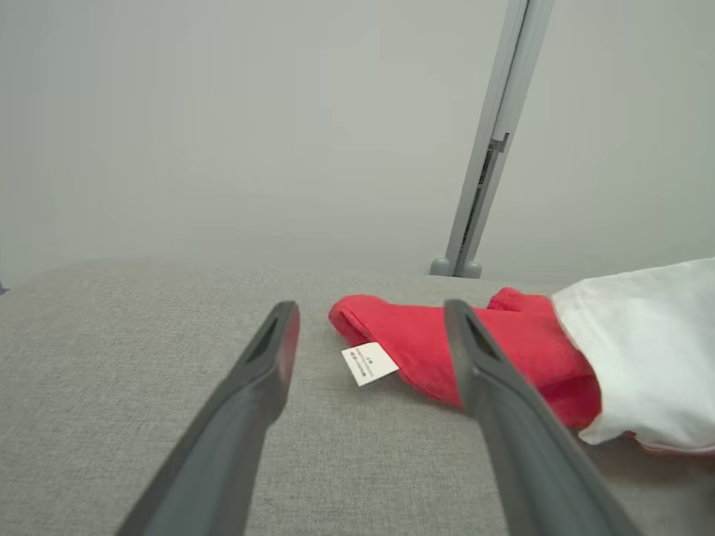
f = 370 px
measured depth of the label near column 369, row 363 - 0.243 meters
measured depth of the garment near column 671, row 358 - 0.185 meters
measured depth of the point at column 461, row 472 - 0.206 meters
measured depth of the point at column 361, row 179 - 0.689 meters
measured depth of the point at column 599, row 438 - 0.191 meters
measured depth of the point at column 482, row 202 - 0.720 meters
